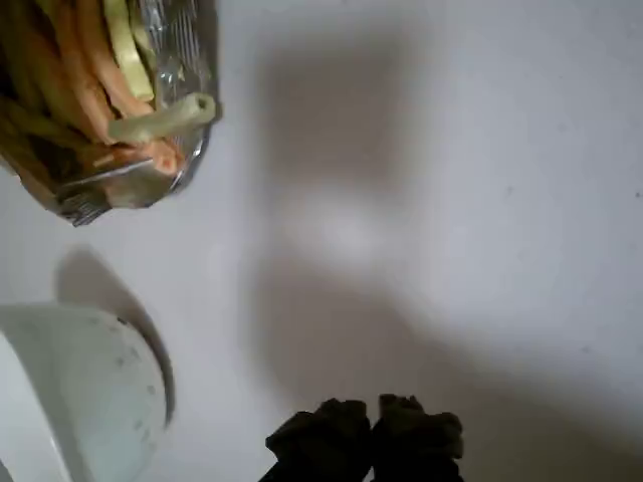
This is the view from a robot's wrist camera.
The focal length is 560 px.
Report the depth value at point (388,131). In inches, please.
5.5 in
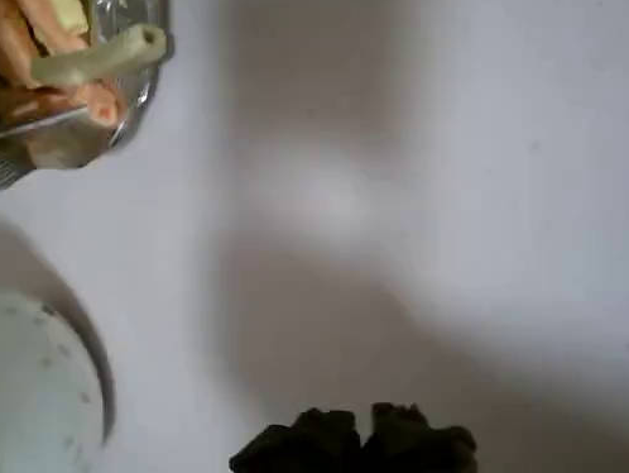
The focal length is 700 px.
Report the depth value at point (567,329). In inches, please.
5.0 in
